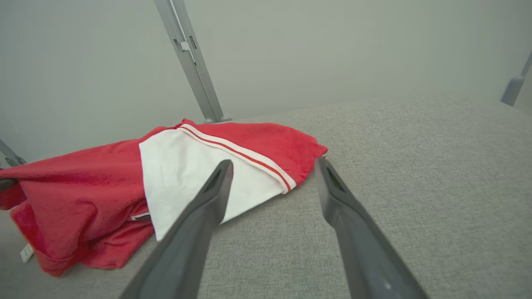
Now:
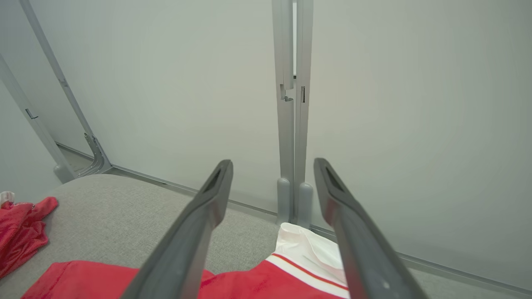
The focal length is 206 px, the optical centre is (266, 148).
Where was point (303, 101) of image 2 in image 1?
[195, 48]
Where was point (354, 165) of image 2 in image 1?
[247, 86]
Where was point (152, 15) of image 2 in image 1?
[48, 11]
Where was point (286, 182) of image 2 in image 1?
[211, 121]
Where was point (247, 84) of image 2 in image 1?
[150, 47]
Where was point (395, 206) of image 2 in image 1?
[283, 106]
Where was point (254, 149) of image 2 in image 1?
[176, 102]
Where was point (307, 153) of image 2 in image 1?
[214, 89]
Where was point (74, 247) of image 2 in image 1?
hidden
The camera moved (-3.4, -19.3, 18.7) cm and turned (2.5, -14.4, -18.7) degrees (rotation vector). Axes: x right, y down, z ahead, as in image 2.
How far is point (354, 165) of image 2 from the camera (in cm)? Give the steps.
Same point in image 1: (247, 86)
Lens distortion: small
Without the rotation = (247, 86) rotated by (-2.5, 14.4, 18.7) degrees = (318, 100)
Parallax in y = 100 - 165 = -65 px
Pixels from centre = 100 - 148 = -48 px
Depth = (focal length · move down - pixels from centre · move ahead) / parallax = (206 · (-19.3) - (-48) · 18.7) / (-65) = (-3975.8 - (-897.6)) / (-65) = -3078.2 / (-65) = 47.4 cm
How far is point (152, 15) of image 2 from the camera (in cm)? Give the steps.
Same point in image 1: (48, 11)
Lens distortion: too large to triangulate
Depth by eye ≈ 50.5 cm
